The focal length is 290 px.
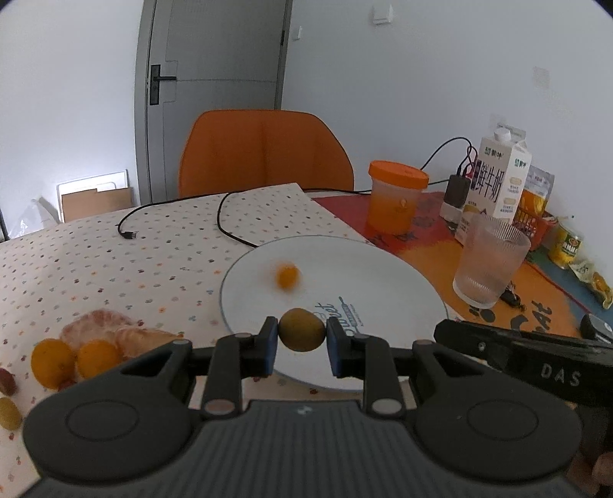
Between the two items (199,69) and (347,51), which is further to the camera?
(199,69)

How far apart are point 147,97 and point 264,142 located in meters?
1.024

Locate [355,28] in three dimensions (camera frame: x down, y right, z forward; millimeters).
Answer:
(-978, 218, 918)

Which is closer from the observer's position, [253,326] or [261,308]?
[253,326]

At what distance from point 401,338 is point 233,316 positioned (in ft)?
0.490

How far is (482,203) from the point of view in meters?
0.401

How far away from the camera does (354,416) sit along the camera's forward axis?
56 mm

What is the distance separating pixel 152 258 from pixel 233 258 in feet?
0.347

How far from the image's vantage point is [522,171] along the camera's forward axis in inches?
13.76

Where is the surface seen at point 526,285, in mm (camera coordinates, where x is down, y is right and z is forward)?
(49, 370, 369)

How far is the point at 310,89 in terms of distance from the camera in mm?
1308

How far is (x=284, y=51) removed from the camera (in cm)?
140.1

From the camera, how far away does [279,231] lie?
41.5cm

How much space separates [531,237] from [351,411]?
65.5cm

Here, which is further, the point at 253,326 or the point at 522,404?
the point at 253,326

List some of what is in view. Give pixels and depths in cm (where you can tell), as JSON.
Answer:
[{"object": "white milk carton", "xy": [500, 172], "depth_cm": 35.5}, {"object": "small dark red fruit", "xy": [7, 377]}, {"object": "oval brownish-green kiwi", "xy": [301, 334], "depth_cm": 13.9}, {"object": "white round plate", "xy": [383, 276], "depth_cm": 30.7}, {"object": "dotted tablecloth", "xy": [115, 261], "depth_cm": 30.5}, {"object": "ribbed clear glass", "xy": [490, 261]}]

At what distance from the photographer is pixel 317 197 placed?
1.891 ft

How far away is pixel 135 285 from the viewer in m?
0.274
